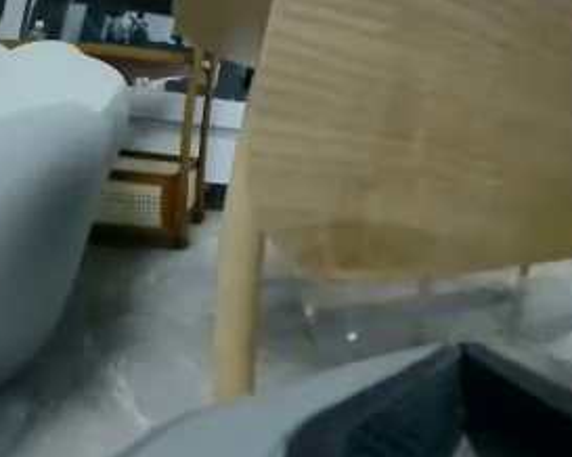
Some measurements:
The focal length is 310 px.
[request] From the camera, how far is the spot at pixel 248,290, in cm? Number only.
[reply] 24.9
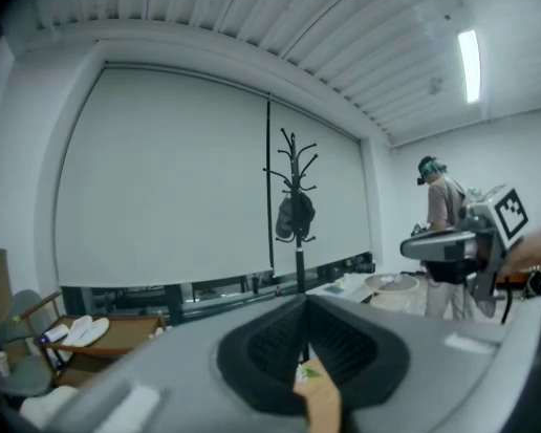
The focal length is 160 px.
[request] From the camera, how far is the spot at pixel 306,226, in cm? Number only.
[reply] 94.4
